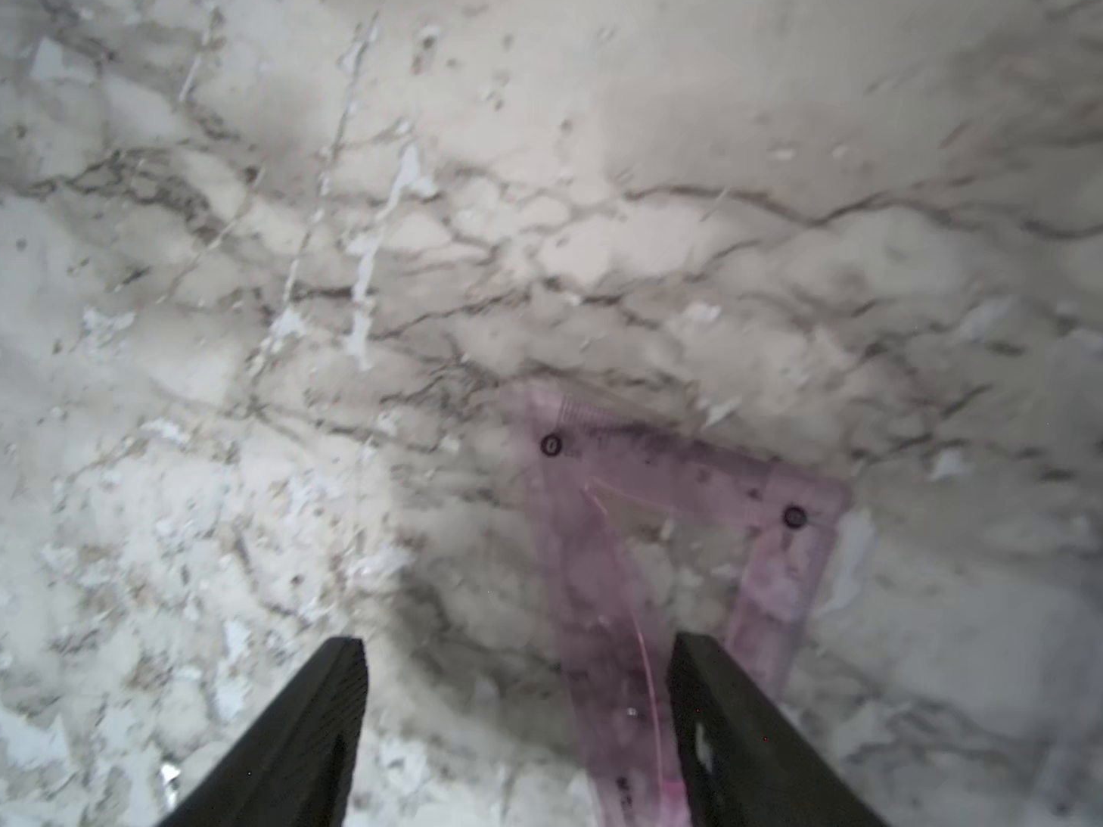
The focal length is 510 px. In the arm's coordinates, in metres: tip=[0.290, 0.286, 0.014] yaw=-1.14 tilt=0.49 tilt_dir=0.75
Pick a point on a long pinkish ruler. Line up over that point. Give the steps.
Long pinkish ruler: pixel (593, 452)
Going straight down, the gripper lands at: (514, 646)
Error right in the image ≈ 0.016 m
Error up in the image ≈ 0.038 m
Image right, in the arm's axes = (cos(yaw), sin(yaw)) = (cos(-1.14), sin(-1.14)) = (0.418, -0.909)
Image up, in the arm's axes = (-sin(yaw), cos(yaw)) = (0.909, 0.418)
Move = error right × image right + error up × image up = 0.016 × (0.418, -0.909) + 0.038 × (0.909, 0.418) = (0.041, 0.001) m
Target = tip + move = (0.290, 0.286) + (0.041, 0.001) = (0.331, 0.287) m
Length of the move = √(0.041² + 0.001²) = 0.041 m
Lined up to begin with (within 0.02 m)? 0.041 ≥ 0.02, so no
